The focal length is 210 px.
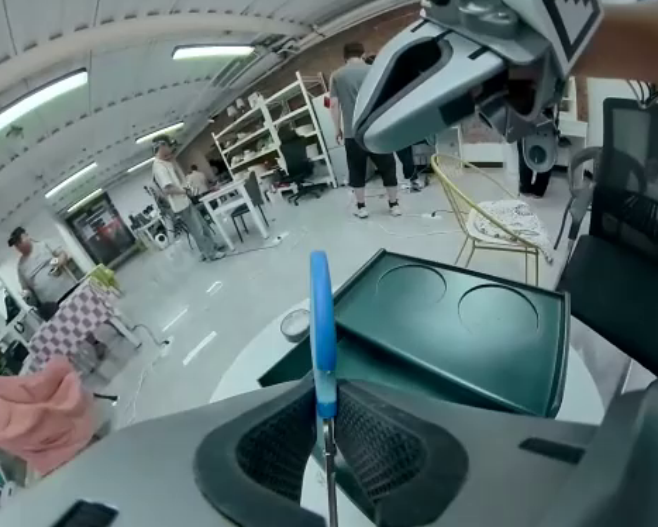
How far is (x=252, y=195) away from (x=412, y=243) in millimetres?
2054

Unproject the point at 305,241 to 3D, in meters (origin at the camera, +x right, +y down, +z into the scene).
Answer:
(-0.274, -0.253, 2.432)

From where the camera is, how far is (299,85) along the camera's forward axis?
10.192ft

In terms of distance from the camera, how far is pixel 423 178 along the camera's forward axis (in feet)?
9.955

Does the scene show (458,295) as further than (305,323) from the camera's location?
No

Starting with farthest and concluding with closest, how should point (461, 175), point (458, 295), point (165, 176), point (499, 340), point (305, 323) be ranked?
point (461, 175), point (165, 176), point (305, 323), point (458, 295), point (499, 340)

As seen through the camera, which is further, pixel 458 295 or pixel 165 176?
pixel 165 176

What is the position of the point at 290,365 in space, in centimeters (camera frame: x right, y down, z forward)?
(-4.6, 12.5, 24.1)

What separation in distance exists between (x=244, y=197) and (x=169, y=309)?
1.582m

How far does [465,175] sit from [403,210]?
63.11 inches

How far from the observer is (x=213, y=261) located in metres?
2.840

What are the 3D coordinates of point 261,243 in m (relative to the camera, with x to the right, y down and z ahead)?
(-0.912, -0.283, 2.803)

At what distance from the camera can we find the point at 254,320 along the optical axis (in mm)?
1539

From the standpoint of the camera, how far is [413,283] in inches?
10.32

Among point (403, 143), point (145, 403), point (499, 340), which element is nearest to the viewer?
point (403, 143)

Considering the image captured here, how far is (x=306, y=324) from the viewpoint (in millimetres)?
336

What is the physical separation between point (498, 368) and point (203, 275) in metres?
2.975

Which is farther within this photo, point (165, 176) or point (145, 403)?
point (165, 176)

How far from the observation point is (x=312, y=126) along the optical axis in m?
3.563

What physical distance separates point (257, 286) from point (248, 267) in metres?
0.504

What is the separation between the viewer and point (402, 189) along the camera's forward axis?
9.825 feet

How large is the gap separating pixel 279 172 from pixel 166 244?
369.7cm

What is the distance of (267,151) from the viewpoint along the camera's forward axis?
4.293 meters
